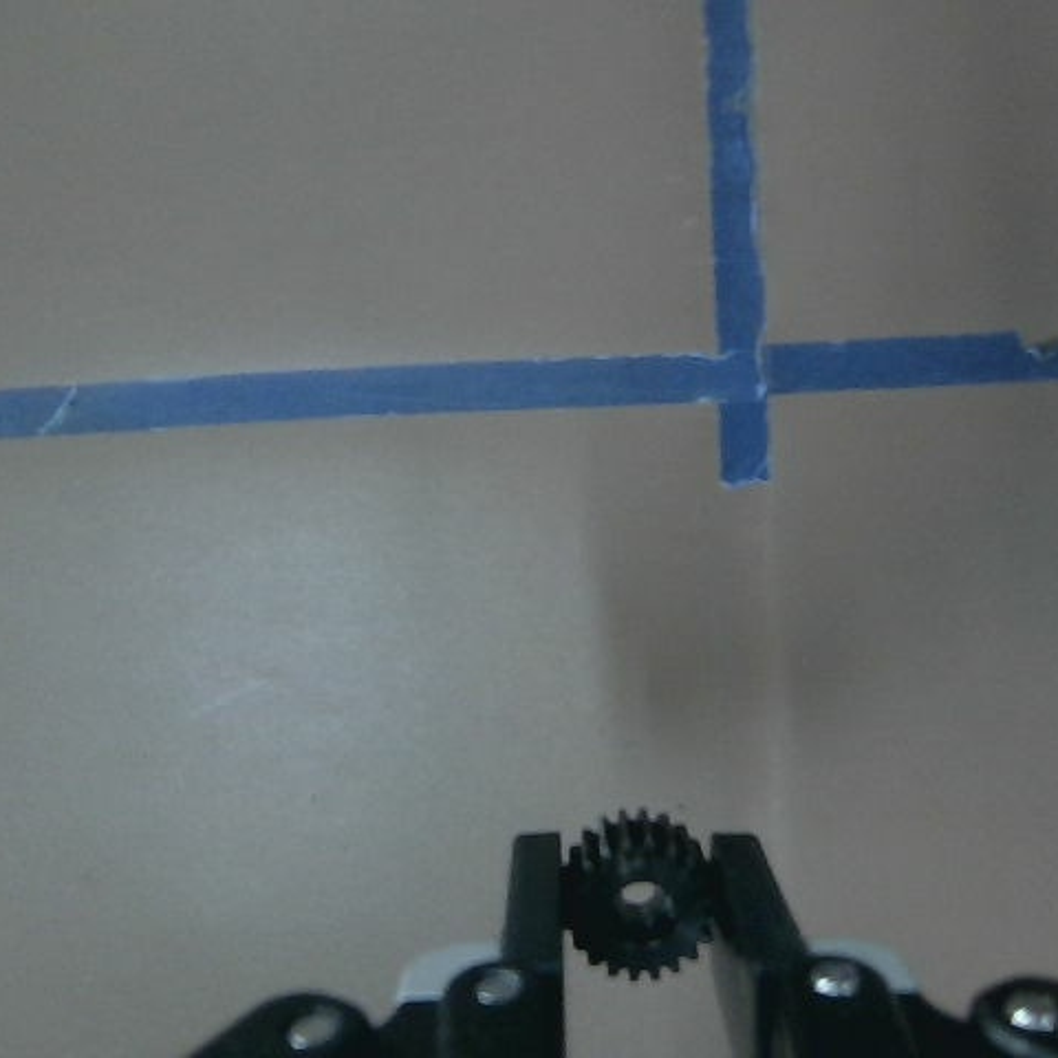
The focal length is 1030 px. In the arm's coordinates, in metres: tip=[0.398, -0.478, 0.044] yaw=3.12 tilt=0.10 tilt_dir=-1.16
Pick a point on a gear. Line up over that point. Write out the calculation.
Gear: at (635, 880)
Going straight down, the gripper lands at: (635, 898)
Offset right in the image ≈ 0.000 m
Offset up in the image ≈ 0.006 m
Image right, in the arm's axes = (cos(yaw), sin(yaw)) = (cos(3.12), sin(3.12)) = (-1.000, 0.022)
Image up, in the arm's axes = (-sin(yaw), cos(yaw)) = (-0.022, -1.000)
Move = offset right × image right + offset up × image up = 0.000 × (-1.000, 0.022) + 0.006 × (-0.022, -1.000) = (0.000, -0.006) m
Target = tip + move = (0.398, -0.478) + (0.000, -0.006) = (0.398, -0.484) m
Length of the move = √(0.000² + (-0.006)²) = 0.006 m
Lined up before moving (within 0.02 m)? 0.006 < 0.02, so yes
